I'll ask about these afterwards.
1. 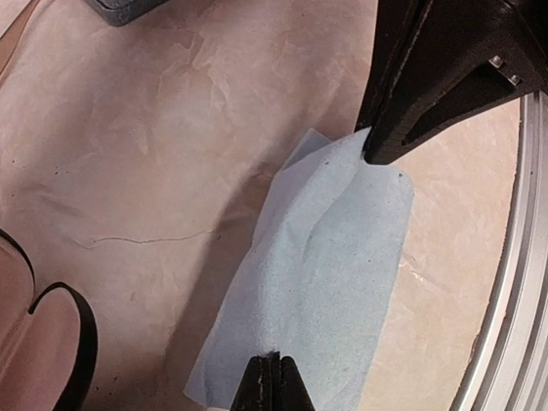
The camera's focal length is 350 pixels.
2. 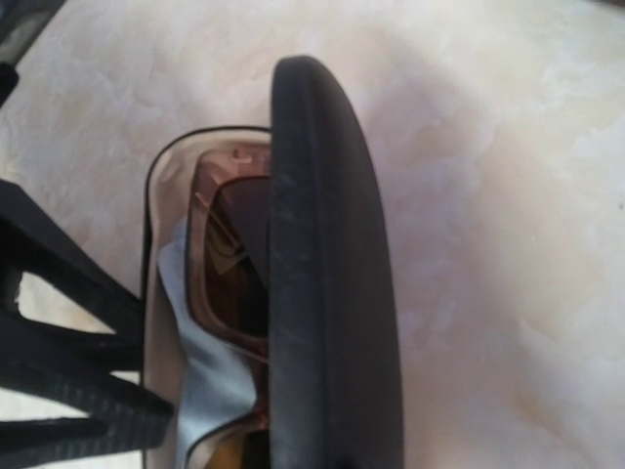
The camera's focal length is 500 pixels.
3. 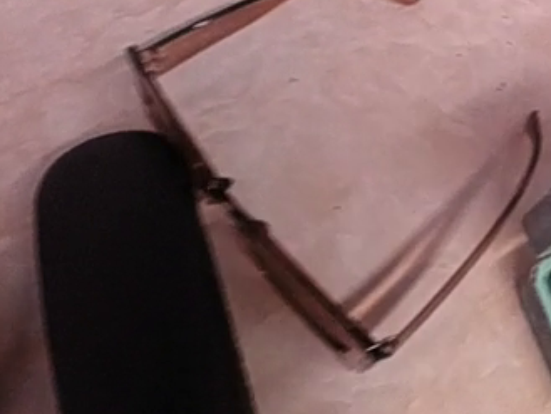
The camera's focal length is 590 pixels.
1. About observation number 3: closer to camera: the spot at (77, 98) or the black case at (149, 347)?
the black case at (149, 347)
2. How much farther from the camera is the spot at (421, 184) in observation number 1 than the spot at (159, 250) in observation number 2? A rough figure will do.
3 centimeters
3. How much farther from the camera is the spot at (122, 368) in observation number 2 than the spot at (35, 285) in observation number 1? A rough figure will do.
3 centimeters
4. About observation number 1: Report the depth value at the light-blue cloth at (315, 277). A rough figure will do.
16 centimeters
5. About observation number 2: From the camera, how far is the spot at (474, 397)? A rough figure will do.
14 centimeters
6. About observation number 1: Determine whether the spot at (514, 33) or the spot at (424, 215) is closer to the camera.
the spot at (514, 33)
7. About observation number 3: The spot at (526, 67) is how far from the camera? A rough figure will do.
27 centimeters
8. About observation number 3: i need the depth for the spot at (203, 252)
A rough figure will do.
19 centimeters
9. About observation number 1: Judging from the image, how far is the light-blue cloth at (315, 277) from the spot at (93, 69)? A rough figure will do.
16 centimeters
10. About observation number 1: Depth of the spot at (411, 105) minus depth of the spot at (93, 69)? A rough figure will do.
-7 centimeters
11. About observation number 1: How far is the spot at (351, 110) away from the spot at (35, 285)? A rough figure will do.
19 centimeters
